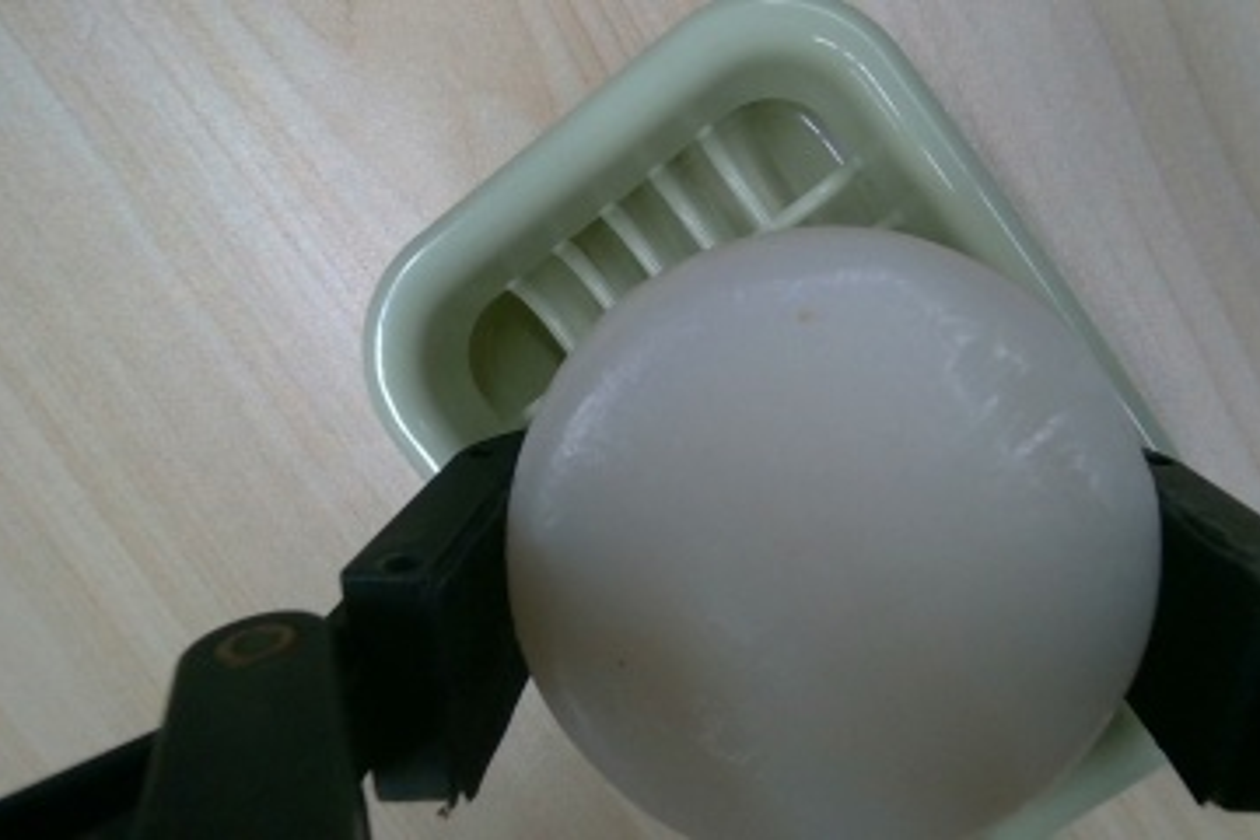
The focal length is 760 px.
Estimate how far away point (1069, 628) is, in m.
0.07
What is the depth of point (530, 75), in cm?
12.4
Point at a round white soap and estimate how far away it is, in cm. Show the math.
Pixel: (838, 516)
Endpoints: (509, 533), (1156, 533)
Size in the image = 1156 − 509 = 647 px
Physical size ≈ 6.4 cm
Depth = focal length × physical size ÷ size in the image = 760 × 6.4 ÷ 647 = 7.5 cm
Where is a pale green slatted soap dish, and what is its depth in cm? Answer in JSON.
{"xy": [771, 127], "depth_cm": 10.9}
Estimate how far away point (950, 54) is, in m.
0.12
